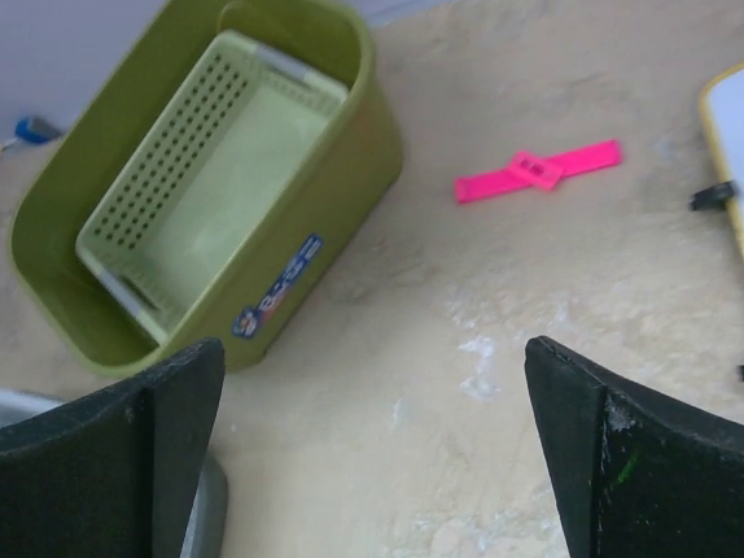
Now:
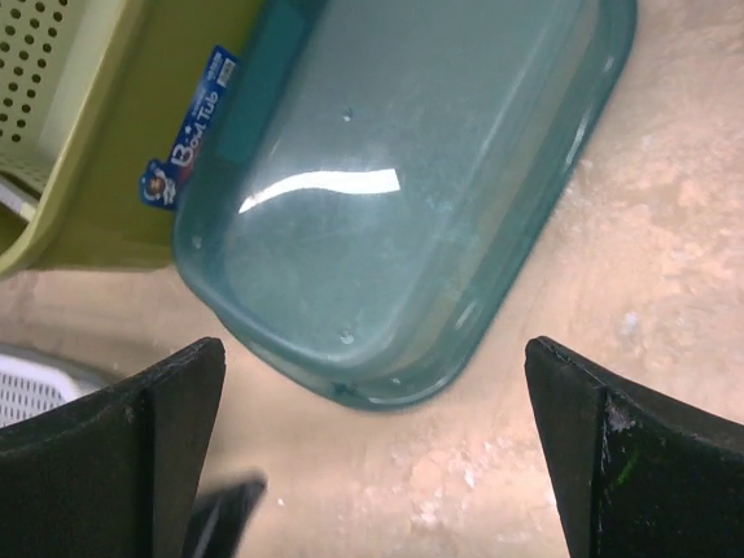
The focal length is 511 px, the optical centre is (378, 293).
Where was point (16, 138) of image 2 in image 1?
[131, 246]
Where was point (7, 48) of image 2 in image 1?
[146, 184]
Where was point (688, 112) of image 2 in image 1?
[645, 268]
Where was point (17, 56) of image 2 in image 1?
[152, 190]
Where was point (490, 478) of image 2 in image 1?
[498, 544]
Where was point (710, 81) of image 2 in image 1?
[659, 248]
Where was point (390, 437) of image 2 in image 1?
[417, 507]
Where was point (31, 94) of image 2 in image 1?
[152, 216]
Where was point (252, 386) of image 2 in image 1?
[301, 458]
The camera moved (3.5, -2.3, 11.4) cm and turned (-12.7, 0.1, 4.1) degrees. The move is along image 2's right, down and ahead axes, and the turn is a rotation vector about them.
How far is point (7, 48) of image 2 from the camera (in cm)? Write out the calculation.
In image 1: (146, 184)
Lens distortion: small
With the camera's turn undone = (146, 184) rotated by (12.7, -0.1, -4.1) degrees = (116, 76)
Disparity in x = 116 - 7 = 109 px
Pixels from centre = 116 - 378 = -262 px
Depth = (focal length * move right - pixels from centre * move ahead) / disparity = (511 * 3.5 - (-262) * 11.4) / 109 = (1788.5 - (-2986.8)) / 109 = 4775.3 / 109 = 43.8 cm
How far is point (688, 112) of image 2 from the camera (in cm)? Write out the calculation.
In image 1: (645, 268)
Lens distortion: small
With the camera's turn undone = (645, 268) rotated by (12.7, -0.1, -4.1) degrees = (648, 131)
Disparity in x = 648 - 688 = -40 px
Pixels from centre = 648 - 378 = 270 px
Depth = (focal length * move right - pixels from centre * move ahead) / disparity = (511 * 3.5 - 270 * 11.4) / (-40) = (1788.5 - 3078) / (-40) = -1289.5 / (-40) = 32.2 cm
